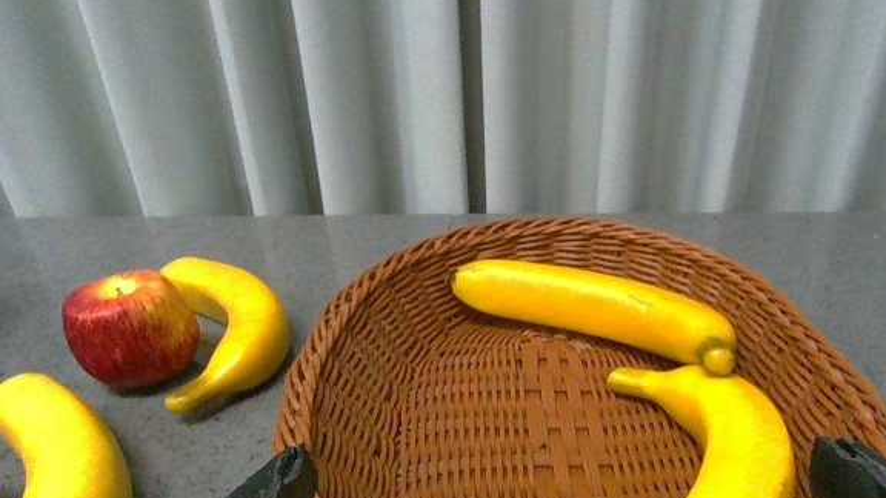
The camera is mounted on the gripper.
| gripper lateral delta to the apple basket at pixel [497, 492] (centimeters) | left: 0.6 |
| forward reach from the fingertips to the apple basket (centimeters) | 13.3 |
